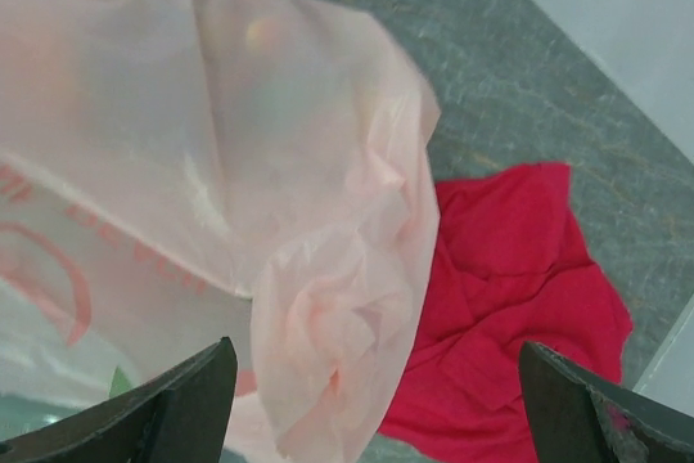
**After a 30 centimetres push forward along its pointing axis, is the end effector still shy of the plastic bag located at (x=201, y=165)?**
Nope

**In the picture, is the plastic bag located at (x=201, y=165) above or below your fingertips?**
Above

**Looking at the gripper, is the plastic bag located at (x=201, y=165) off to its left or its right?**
Left

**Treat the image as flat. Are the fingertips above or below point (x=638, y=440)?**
Above

